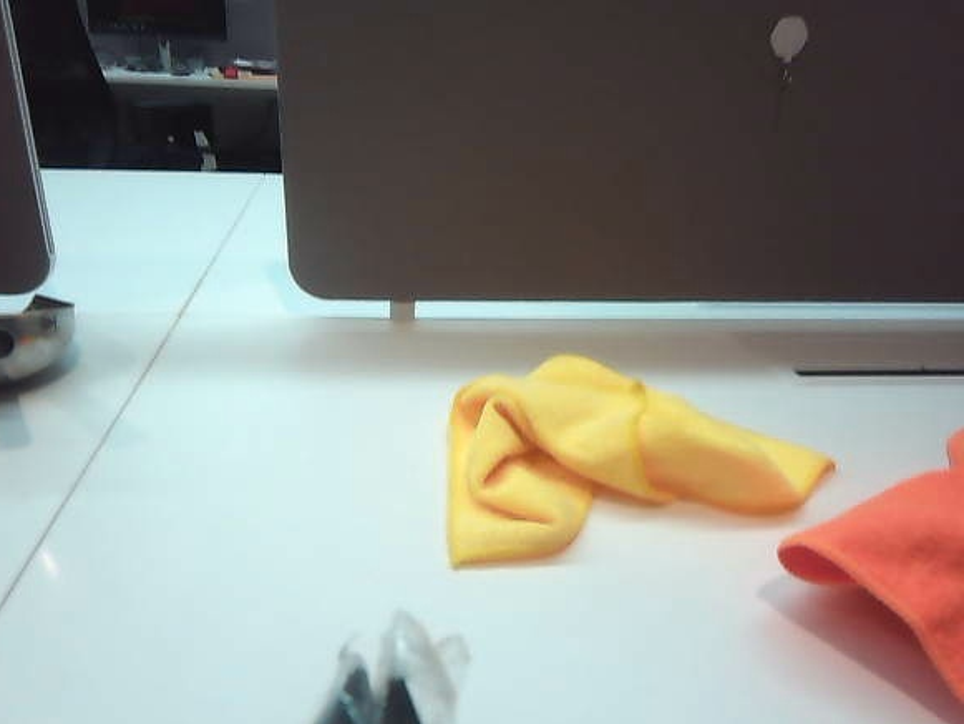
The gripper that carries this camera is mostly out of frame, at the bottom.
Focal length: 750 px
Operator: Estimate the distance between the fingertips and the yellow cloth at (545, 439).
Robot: Roughly 357mm.
